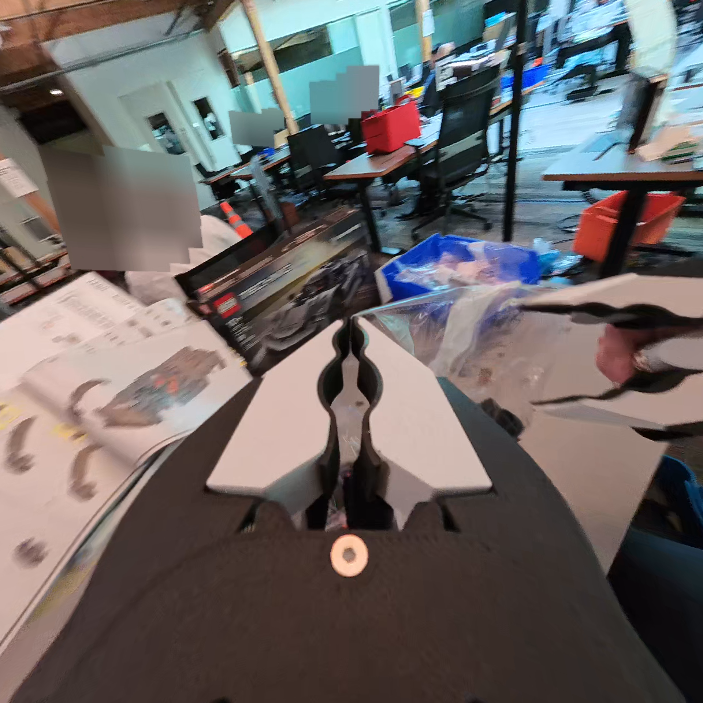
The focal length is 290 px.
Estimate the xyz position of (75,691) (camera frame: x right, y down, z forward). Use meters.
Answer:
(-0.034, 0.043, 0.037)

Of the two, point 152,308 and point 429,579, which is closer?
point 429,579

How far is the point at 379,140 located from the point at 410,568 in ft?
9.95

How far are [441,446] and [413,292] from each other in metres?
0.67

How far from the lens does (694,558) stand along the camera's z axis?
46.2 centimetres

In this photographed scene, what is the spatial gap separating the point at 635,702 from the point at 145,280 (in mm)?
1334

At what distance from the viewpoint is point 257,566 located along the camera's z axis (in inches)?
1.89

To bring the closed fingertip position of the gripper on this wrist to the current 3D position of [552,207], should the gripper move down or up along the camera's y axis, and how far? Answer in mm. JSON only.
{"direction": "up", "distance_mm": 1214}

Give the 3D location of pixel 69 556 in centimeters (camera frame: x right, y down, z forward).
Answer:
(-30.2, 22.0, 31.5)

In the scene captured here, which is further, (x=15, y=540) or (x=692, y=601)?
(x=692, y=601)

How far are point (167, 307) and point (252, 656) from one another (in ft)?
1.98

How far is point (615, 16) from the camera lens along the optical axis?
3.89 metres

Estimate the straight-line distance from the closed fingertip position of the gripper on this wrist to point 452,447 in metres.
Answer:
0.09

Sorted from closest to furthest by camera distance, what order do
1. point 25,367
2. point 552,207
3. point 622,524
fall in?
point 622,524, point 25,367, point 552,207

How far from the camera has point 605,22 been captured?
3914 millimetres

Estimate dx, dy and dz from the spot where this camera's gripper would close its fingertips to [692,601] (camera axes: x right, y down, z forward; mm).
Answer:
(495, 378, 277)

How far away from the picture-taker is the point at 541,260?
74.85 inches

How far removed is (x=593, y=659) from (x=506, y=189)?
1815mm

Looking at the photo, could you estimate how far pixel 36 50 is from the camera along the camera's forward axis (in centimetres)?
473.6

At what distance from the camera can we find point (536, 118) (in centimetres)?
447.7

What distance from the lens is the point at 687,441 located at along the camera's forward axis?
1.06 metres

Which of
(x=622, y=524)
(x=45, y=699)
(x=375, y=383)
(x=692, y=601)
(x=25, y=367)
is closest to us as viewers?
(x=45, y=699)

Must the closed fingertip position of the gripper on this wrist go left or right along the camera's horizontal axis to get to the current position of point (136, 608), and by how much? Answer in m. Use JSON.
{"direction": "left", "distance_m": 0.032}

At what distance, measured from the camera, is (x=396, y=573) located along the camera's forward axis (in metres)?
0.05

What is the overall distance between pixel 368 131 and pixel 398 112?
0.876 feet

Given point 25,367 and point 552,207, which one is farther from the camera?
point 552,207

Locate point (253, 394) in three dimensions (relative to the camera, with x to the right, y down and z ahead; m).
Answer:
(-0.030, 0.013, 0.089)
